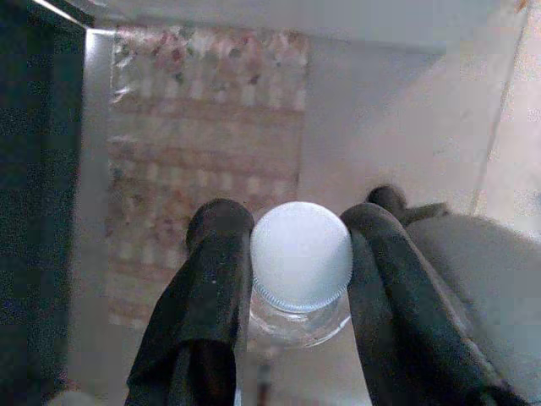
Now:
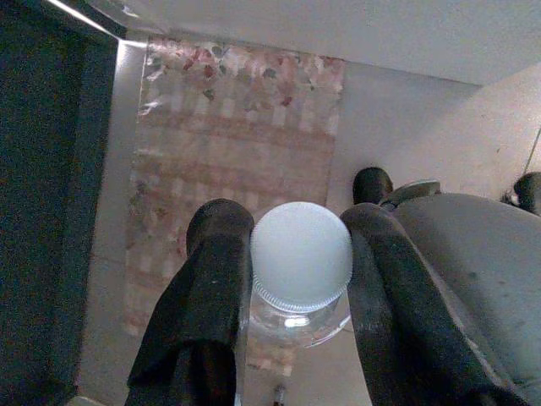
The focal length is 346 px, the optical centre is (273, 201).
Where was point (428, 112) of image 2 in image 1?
[393, 81]
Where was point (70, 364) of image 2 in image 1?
[54, 358]
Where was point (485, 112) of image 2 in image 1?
[448, 79]
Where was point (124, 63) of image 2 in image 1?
[93, 52]
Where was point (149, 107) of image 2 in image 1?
[120, 94]
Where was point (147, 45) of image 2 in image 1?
[115, 32]
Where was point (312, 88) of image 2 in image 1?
[278, 65]
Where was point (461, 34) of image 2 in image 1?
out of view
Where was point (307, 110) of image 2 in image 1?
[274, 87]
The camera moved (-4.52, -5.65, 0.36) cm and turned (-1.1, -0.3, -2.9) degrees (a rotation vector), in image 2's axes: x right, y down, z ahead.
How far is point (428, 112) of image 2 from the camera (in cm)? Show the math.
Match in image 1: (393, 81)
Lens distortion: small
With the camera's turn undone = (393, 81) rotated by (1.1, 0.3, 2.9) degrees = (402, 80)
Parallax in y = 80 - 112 = -32 px
Pixels from centre = 80 - 201 = -121 px
Depth = (focal length * move down - pixels from centre * move ahead) / parallax = (346 * (-5.65) - (-121) * 0.36) / (-32) = (-1954.9 - (-43.56)) / (-32) = -1911.34 / (-32) = 59.7 cm
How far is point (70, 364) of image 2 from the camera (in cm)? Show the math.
Match in image 1: (54, 358)
Lens distortion: small
With the camera's turn undone = (54, 358) rotated by (1.1, 0.3, 2.9) degrees = (51, 338)
Parallax in y = 338 - 364 = -26 px
Pixels from centre = 338 - 201 = 137 px
Depth = (focal length * move down - pixels from centre * move ahead) / parallax = (346 * (-5.65) - 137 * 0.36) / (-26) = (-1954.9 - 49.32) / (-26) = -2004.22 / (-26) = 77.1 cm
